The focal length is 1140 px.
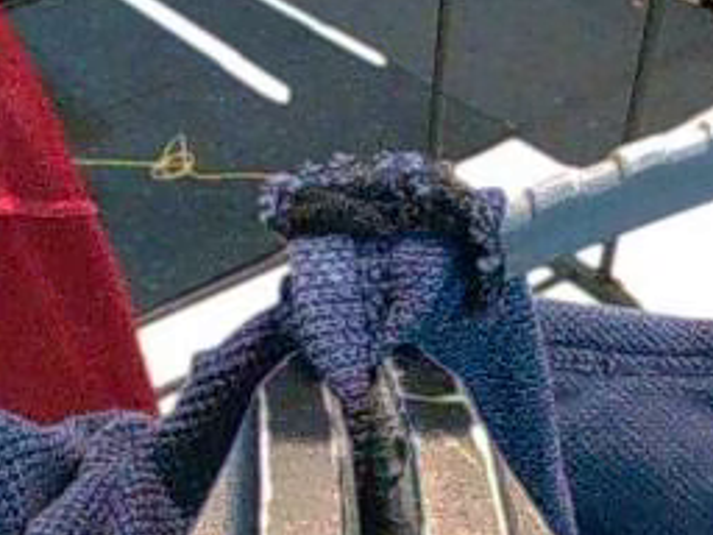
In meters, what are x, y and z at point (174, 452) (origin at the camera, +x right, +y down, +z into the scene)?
(-0.016, 0.017, 0.101)

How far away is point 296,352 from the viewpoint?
95mm

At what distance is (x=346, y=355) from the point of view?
0.094 meters

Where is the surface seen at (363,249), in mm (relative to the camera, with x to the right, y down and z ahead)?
(1, -2, 102)

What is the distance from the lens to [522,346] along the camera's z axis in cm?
11.2

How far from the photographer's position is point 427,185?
106 mm

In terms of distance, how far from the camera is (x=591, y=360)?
133 millimetres

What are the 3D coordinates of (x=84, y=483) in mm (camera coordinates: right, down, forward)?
(-26, 20, 106)

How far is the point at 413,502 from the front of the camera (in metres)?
0.080

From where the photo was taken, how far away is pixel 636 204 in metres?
0.118

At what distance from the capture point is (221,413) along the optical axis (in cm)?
9.9

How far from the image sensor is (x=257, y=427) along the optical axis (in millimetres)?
86
